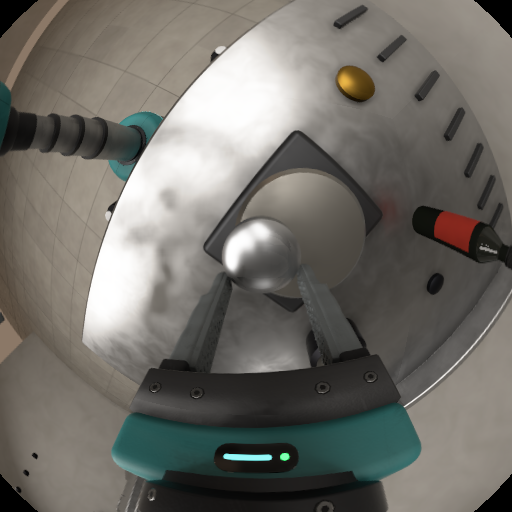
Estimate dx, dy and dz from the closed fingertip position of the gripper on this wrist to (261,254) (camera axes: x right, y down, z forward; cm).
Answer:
(-0.3, -1.9, -2.3)

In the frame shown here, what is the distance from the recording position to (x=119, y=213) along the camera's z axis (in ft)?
1.017

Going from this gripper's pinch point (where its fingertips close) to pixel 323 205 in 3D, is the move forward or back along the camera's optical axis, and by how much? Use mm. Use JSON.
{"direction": "forward", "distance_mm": 63}

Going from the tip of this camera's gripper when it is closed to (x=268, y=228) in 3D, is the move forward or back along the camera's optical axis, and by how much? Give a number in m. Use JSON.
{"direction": "back", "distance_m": 0.027}

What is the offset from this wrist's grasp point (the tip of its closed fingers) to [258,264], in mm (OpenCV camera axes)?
(-5, -12, -20)

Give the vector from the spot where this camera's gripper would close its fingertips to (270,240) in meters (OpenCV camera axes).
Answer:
(0.004, -0.029, -0.026)

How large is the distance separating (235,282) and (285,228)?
0.187 feet

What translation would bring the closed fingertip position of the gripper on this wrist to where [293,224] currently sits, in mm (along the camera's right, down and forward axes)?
(39, -56, 73)

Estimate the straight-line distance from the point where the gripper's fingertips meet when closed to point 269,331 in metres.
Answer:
0.255

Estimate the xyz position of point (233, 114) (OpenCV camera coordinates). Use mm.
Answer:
(-34, -214, 253)

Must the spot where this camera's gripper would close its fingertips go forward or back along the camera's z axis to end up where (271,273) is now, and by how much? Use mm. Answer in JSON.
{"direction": "back", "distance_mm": 18}

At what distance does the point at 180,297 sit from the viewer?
364 millimetres

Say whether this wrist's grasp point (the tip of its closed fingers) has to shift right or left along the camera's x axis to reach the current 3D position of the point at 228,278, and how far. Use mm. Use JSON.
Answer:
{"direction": "left", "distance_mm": 28}

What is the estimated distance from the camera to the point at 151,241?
1.073ft

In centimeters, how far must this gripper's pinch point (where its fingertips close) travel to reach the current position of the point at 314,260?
11.2

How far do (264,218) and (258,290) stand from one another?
0.183 feet

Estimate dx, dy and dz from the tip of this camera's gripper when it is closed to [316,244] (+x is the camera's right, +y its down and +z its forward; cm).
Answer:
(7.0, -3.2, 8.0)

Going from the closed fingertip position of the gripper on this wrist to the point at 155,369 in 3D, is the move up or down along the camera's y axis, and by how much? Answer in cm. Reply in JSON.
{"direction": "down", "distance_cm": 2.3}

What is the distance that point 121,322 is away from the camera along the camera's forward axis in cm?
40.1

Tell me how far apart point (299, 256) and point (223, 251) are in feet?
0.187
